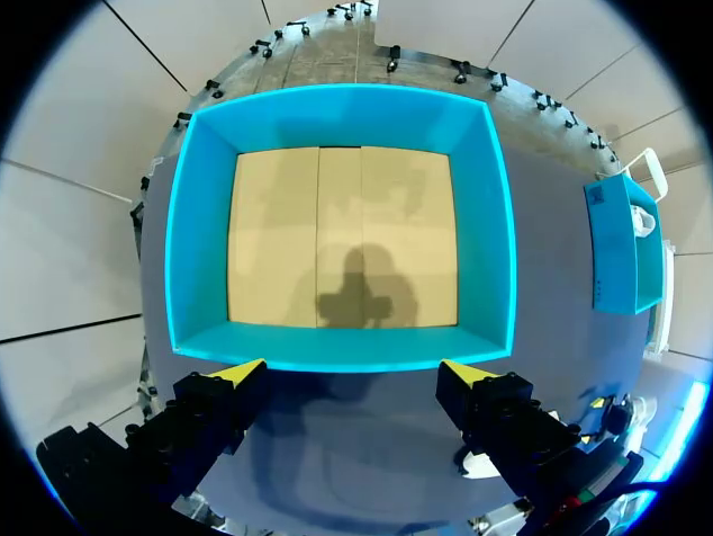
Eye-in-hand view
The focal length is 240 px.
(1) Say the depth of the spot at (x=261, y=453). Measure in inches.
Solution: 13.1 inches
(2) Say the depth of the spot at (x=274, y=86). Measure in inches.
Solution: 46.0 inches
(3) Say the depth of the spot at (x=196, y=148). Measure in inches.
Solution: 8.9 inches
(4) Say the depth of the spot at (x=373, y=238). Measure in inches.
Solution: 13.5 inches
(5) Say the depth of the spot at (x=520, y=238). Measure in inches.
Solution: 13.7 inches
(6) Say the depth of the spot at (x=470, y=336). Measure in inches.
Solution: 10.7 inches
